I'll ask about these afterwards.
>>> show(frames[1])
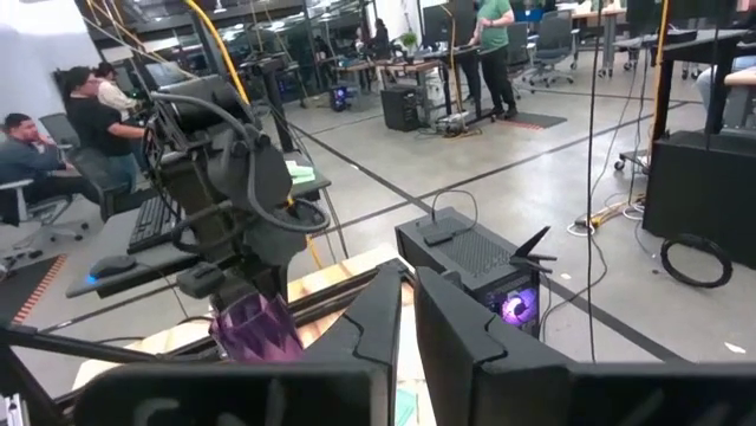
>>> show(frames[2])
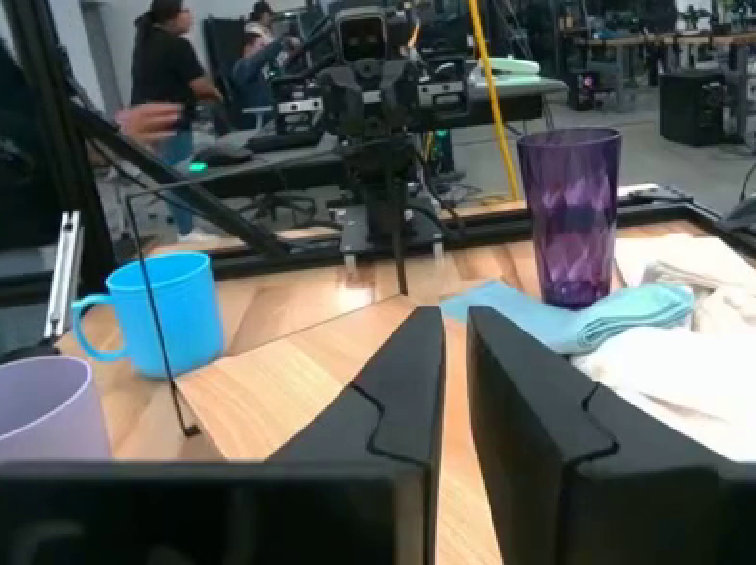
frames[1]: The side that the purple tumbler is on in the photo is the left.
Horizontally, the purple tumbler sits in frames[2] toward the right.
